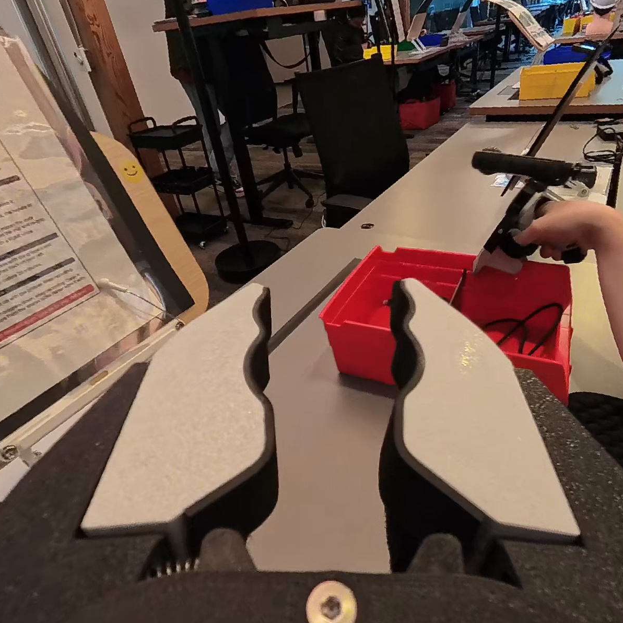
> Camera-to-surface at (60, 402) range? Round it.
About 41cm.
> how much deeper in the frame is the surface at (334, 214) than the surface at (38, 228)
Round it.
About 113cm.
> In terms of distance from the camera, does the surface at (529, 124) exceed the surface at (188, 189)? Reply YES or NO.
NO.
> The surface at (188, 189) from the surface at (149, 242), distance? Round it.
About 223cm.
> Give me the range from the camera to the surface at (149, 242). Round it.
About 49cm.
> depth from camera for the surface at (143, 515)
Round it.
About 6cm.
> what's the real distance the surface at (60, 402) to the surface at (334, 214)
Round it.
About 126cm.
